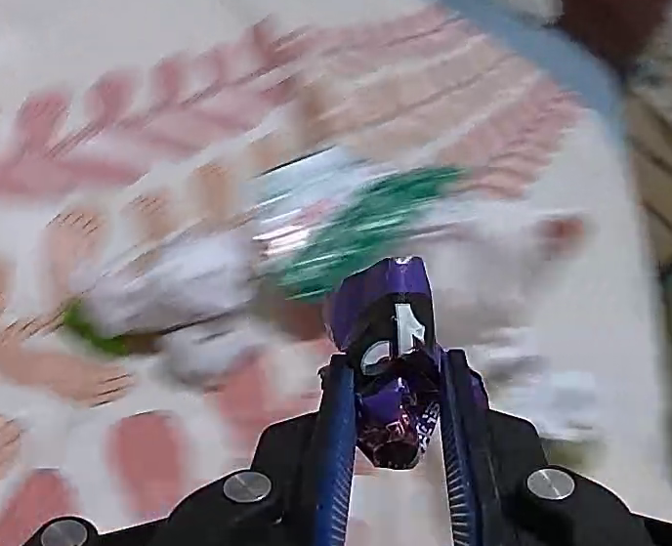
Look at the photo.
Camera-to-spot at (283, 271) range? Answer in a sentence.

The camera is 32.3 cm from the spot at (283, 271).

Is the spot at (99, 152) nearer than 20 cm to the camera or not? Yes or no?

no

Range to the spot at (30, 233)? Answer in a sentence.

It's roughly 30.3 cm from the lens.

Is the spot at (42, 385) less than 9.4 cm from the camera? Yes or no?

no

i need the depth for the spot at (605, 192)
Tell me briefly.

79.9 cm.

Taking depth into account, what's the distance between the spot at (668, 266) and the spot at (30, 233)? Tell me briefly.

Around 217.4 cm, point to point.

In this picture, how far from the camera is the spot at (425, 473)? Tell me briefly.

27.7 cm.

